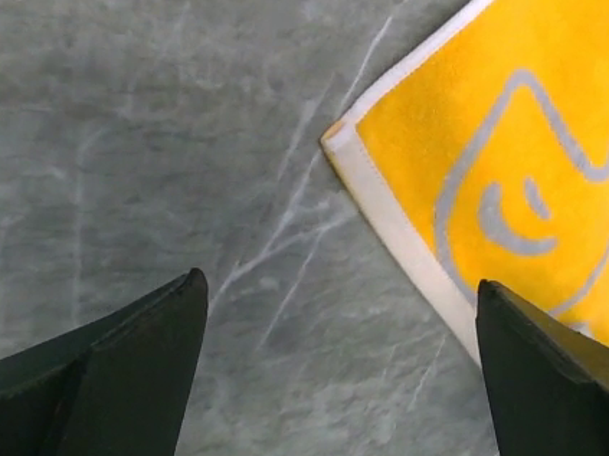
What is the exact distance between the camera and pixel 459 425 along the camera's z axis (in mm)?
327

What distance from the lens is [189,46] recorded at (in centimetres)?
19.9

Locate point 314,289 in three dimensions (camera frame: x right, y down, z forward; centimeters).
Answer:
(0.5, 2.7, 25.2)

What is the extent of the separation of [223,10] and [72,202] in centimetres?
8.4

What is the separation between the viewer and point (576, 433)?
0.251 feet

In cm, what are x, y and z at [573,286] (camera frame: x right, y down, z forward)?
(14.9, 3.3, 29.8)

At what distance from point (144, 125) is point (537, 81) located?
17.8cm

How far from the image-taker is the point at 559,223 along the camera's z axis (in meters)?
0.284

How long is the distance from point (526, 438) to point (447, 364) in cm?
21.2

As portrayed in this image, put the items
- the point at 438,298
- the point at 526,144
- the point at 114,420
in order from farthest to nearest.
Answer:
the point at 438,298
the point at 526,144
the point at 114,420

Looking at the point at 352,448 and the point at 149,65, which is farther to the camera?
the point at 352,448

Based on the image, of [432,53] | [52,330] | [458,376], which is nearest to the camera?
[52,330]

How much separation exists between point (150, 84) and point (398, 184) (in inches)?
4.37

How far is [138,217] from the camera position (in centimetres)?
20.8

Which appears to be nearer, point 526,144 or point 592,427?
point 592,427

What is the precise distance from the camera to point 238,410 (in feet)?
0.825

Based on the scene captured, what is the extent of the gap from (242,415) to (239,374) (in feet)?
0.068

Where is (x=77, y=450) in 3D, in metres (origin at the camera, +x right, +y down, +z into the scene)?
(-0.034, 0.034, 0.089)

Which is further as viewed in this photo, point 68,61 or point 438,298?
point 438,298

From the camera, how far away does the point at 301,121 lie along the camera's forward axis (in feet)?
0.741

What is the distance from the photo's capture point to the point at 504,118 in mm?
255

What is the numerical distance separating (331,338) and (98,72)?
150 millimetres

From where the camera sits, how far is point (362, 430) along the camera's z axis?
290mm
